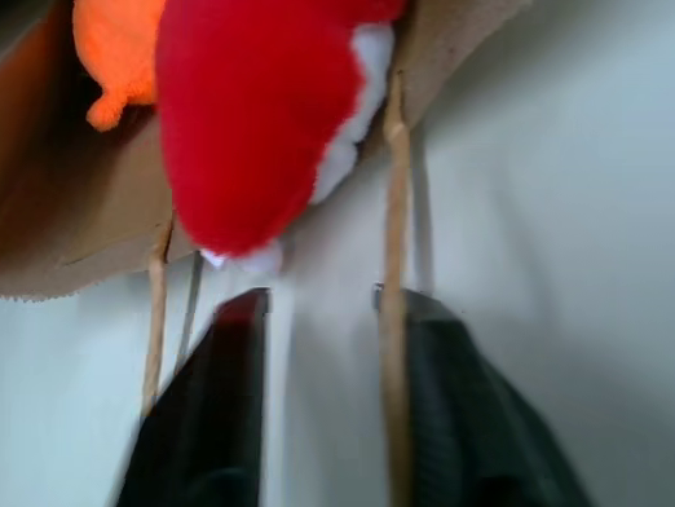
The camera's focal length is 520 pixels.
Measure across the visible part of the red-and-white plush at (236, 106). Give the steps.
Actual size ~ 3.9 cm
Opposite edges: (159, 106), (378, 106)
Size in pixels = 378 - 159 = 219 px
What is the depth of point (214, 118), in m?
0.087
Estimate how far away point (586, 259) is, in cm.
8.6
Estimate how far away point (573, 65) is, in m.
0.094
